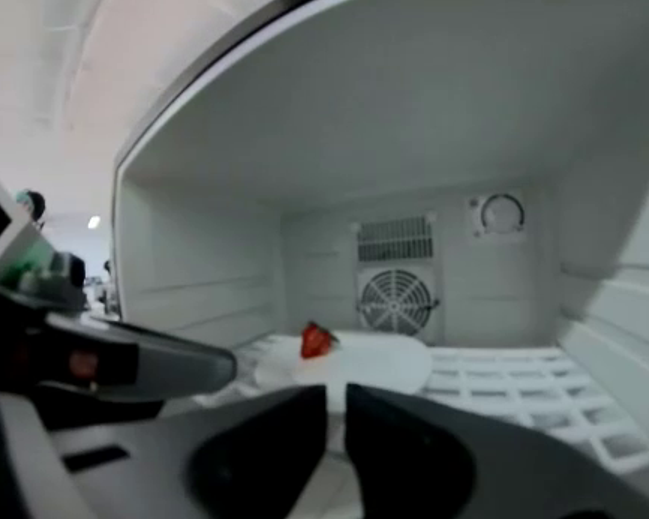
Need the closer of the spot at (x=170, y=183) and the spot at (x=430, y=302) to the camera. Use a full sentence.
Answer: From the camera's viewpoint, the closer of the spot at (x=170, y=183) and the spot at (x=430, y=302) is the spot at (x=170, y=183).
Please estimate how far the spot at (x=391, y=149) lies from the spot at (x=279, y=314). Report lengths in cm. Use a full sentence.
Answer: distance from the spot at (x=391, y=149) to the spot at (x=279, y=314) is roughly 26.4 centimeters
Distance of the spot at (x=513, y=290) from the lens, in cm? Tell me briefly.
Answer: The spot at (x=513, y=290) is at a depth of 19.0 centimeters.
Camera distance of the spot at (x=279, y=314), in cm? Use a full sentence.
Answer: The distance between the lens and the spot at (x=279, y=314) is 32.7 centimeters.
